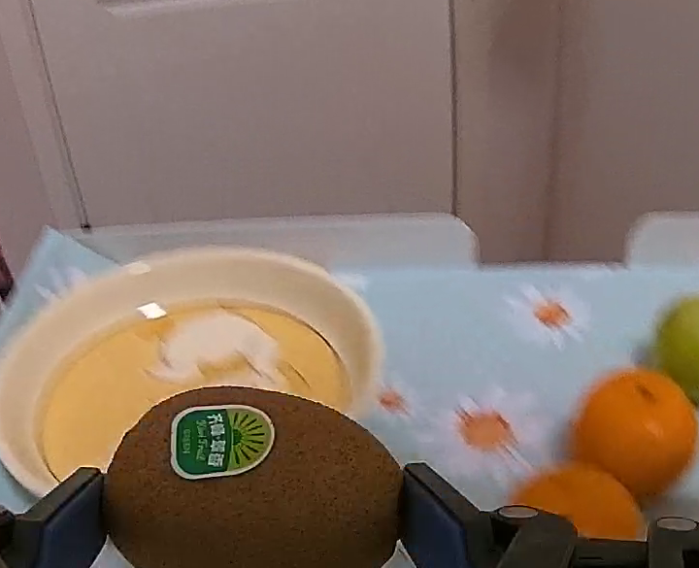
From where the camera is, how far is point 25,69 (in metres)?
1.252

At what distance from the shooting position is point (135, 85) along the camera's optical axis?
4.242 feet

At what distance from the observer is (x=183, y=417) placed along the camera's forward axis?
0.139 meters

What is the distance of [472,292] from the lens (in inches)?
17.37

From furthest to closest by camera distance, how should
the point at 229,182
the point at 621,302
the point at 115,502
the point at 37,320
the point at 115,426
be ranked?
1. the point at 229,182
2. the point at 621,302
3. the point at 37,320
4. the point at 115,426
5. the point at 115,502

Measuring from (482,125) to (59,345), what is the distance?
3.550 feet

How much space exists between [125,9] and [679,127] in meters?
0.951

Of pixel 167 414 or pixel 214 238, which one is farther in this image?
pixel 214 238

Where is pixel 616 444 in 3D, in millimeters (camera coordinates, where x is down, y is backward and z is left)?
(67, -291, -116)

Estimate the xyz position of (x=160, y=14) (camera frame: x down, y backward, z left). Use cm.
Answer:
(-49.1, -121.4, 32.9)

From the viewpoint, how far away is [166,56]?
4.133 feet

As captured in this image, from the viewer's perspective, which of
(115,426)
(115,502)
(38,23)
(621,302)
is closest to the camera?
(115,502)

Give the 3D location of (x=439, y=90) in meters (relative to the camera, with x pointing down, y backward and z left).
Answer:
(-0.352, -1.292, -0.169)

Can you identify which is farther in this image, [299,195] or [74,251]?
[299,195]

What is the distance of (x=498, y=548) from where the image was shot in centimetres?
10.5

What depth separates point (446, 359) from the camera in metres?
0.396

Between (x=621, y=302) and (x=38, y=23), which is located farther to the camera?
(x=38, y=23)

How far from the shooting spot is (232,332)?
41.3cm

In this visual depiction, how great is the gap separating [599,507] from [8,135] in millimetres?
1282

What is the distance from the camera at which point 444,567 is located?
0.114m

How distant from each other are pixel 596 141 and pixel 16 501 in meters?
0.999

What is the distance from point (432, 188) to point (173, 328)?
1053 mm

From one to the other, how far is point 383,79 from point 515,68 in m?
0.242
